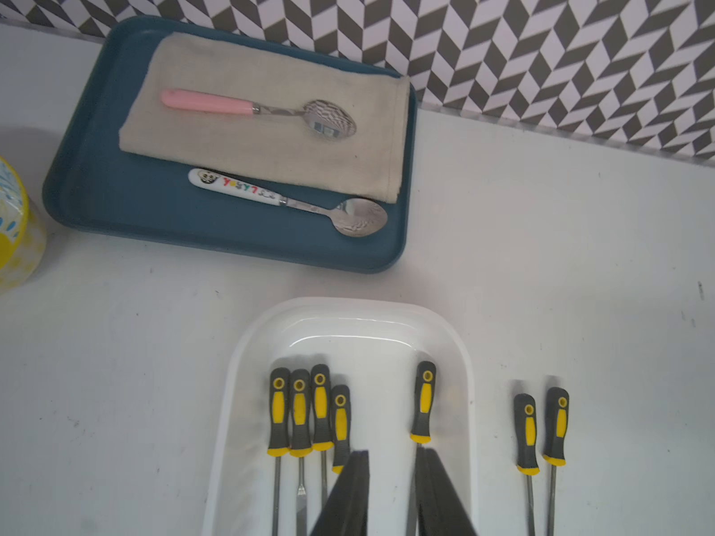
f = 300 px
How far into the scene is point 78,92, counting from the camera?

Roughly 33.7 cm

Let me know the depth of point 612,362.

Roughly 29.6 cm

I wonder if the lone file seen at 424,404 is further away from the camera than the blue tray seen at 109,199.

No

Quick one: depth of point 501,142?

Roughly 37.3 cm

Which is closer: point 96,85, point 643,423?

Point 643,423

